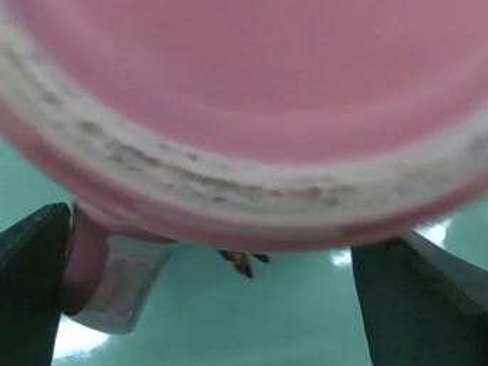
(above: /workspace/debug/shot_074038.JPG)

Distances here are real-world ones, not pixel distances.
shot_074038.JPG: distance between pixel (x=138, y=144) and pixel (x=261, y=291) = 0.120 m.
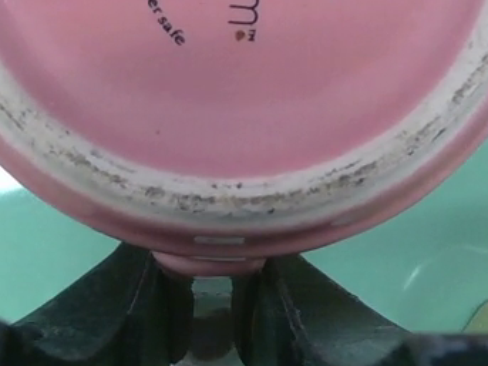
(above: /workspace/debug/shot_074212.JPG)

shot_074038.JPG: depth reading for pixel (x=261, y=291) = 0.186 m.
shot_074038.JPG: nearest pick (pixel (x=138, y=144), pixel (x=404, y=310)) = Pixel (x=138, y=144).
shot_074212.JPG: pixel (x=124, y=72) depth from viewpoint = 0.081 m.
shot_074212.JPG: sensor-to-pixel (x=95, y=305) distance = 0.084 m.
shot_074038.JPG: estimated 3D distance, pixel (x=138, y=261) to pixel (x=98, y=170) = 0.069 m.
